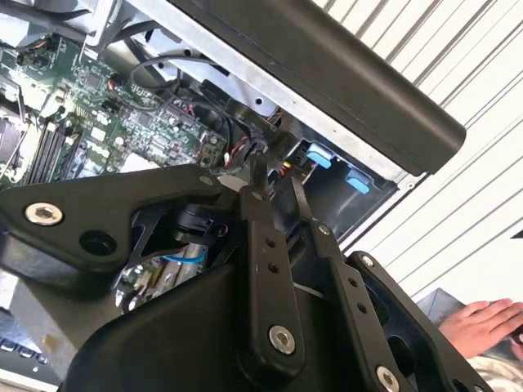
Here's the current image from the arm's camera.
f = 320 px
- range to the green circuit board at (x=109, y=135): 13.9 in.
